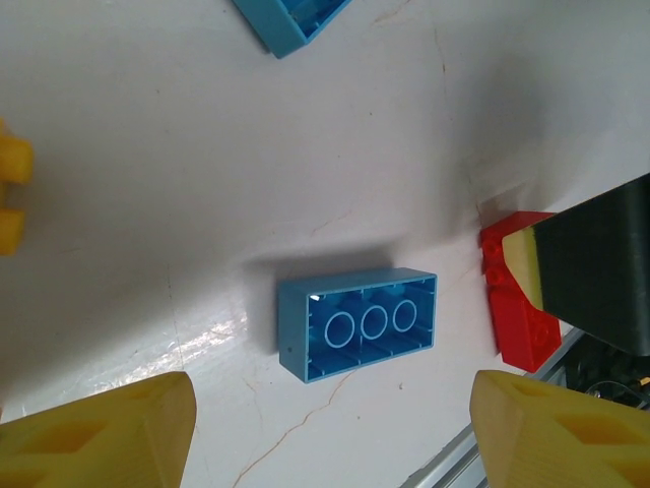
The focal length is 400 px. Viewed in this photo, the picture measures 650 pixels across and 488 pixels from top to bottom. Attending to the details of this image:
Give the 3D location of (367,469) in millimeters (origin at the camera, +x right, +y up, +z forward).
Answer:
(20, -107, 188)

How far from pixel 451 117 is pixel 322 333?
0.410 feet

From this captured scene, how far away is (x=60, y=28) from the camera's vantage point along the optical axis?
10.6 centimetres

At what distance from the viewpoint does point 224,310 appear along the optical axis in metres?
0.140

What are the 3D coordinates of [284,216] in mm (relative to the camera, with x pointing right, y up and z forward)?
(-15, 10, 149)

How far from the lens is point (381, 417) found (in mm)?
190

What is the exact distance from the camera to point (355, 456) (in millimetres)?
184

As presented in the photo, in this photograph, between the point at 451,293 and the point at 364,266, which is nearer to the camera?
the point at 364,266

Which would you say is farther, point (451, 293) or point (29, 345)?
point (451, 293)

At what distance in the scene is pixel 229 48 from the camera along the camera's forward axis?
0.430 feet

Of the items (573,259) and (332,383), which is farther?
(332,383)

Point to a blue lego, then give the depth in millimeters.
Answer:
[358,323], 148 millimeters

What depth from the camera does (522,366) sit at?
0.738ft

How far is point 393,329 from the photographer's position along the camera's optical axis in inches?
6.50

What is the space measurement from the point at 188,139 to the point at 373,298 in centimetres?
9.1

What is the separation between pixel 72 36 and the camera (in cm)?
10.7

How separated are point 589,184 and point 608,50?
0.094m

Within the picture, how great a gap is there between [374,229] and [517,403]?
10.8cm
